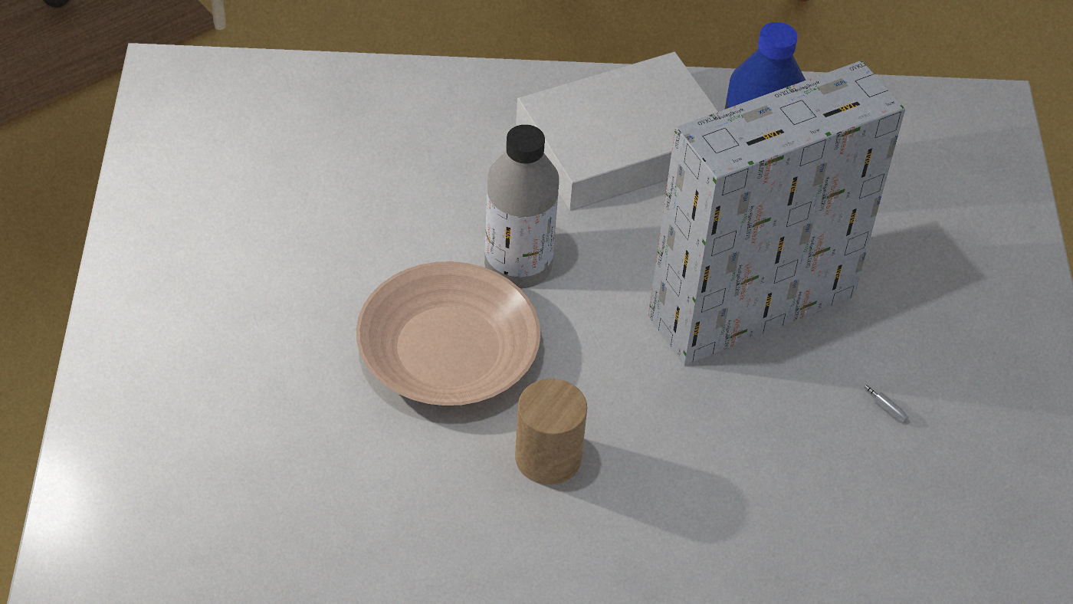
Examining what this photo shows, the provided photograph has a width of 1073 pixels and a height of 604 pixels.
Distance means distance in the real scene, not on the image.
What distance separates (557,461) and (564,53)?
144.0 cm

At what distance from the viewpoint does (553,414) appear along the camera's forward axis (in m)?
1.421

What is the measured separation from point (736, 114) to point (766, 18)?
1.492 m

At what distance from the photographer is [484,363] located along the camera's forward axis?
60.13 inches

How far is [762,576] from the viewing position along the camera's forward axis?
141.8cm

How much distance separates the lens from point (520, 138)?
1.487m

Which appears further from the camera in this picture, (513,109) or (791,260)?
(513,109)

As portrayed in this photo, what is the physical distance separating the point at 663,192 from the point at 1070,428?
1.301 feet

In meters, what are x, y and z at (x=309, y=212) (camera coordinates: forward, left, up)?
(1.627, 0.194, 0.076)

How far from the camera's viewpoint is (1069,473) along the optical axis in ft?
4.889

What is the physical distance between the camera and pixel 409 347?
1.534 meters

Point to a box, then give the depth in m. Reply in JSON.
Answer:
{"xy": [615, 126], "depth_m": 1.659}

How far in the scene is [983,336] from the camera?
1.574 metres

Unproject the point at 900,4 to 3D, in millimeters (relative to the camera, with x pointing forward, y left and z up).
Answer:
(2896, -553, 452)

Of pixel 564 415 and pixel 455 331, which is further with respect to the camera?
pixel 455 331

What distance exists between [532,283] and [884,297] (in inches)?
11.63

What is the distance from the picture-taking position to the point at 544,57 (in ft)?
9.141
